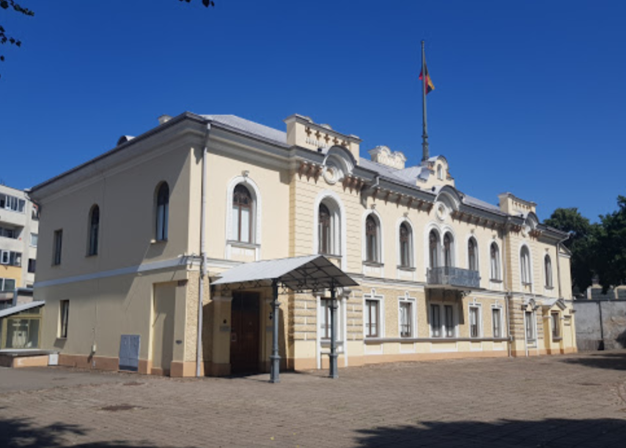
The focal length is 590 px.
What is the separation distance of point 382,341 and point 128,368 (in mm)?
10517

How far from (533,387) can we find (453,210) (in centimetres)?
1509

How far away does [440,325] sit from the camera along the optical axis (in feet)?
94.0

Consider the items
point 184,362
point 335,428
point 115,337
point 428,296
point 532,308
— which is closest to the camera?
point 335,428

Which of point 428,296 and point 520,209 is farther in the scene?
point 520,209

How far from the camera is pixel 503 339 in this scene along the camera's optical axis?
32406 millimetres

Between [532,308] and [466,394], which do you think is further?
[532,308]

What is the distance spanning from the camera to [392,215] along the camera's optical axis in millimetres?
26688

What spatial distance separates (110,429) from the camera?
9273mm

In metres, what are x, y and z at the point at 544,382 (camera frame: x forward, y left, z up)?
(17.78, -6.98, -4.76)

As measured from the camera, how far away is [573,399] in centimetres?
1351

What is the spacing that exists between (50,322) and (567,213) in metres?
50.8

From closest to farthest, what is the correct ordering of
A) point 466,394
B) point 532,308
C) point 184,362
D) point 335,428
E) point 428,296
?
point 335,428 < point 466,394 < point 184,362 < point 428,296 < point 532,308

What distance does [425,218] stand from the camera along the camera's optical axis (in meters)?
28.6

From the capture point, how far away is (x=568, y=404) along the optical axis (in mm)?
12727

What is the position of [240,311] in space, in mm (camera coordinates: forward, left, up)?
(20250, 2482, -3006)

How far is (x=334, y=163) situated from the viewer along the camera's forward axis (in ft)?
76.9

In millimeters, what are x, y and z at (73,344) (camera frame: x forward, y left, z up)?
(23531, 9555, -4808)

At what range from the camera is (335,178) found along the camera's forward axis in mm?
23547

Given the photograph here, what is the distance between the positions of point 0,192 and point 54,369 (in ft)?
127

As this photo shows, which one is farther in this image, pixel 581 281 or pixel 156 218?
pixel 581 281

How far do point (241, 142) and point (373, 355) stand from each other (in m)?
10.6

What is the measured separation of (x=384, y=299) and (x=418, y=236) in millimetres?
4078
